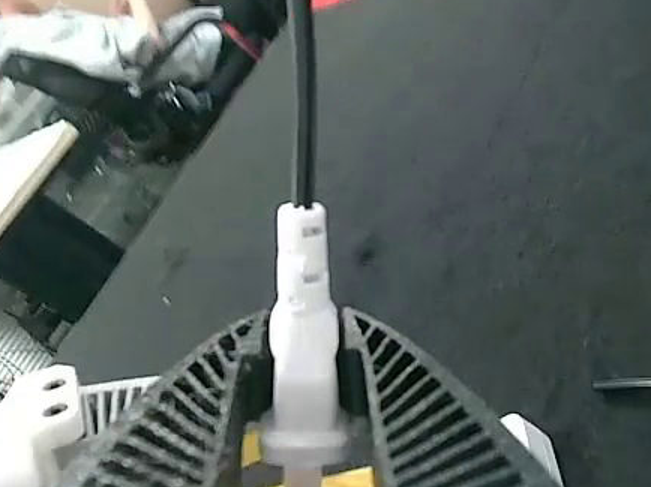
Give the depth of the white two-prong plug @ (302,343) relative to the camera. Give it in meters.
Answer: 0.118 meters
Give the depth of the spot at (498,388) relative to the camera. Give it in meters.
Answer: 0.260 meters
Give the depth of the spot at (354,277) relative to the camera. Give it in meters.
Answer: 0.386 meters
Give the depth of the spot at (50,285) relative to the camera. Give it in meters.
Answer: 1.941 meters
